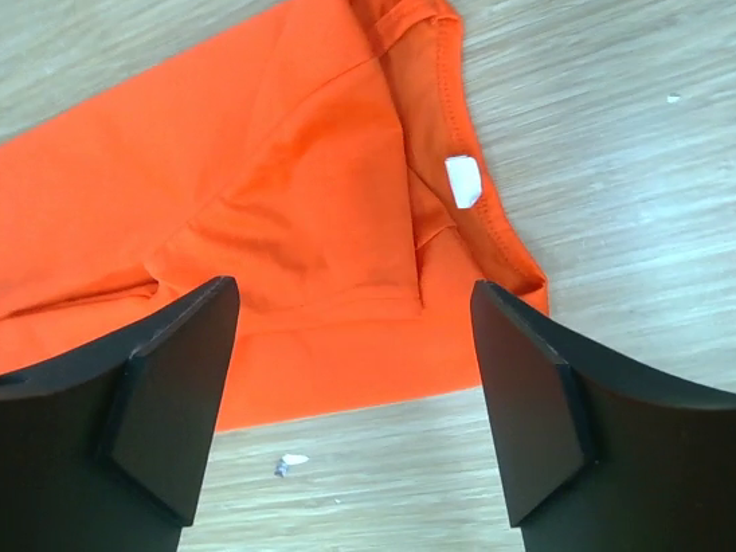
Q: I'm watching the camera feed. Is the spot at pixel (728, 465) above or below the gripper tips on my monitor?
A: below
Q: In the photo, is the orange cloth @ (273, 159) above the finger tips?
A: yes
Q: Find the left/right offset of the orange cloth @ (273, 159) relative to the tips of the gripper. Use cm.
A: 4.6 cm to the left
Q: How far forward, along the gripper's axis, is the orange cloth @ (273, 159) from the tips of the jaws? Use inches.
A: about 5.2 in
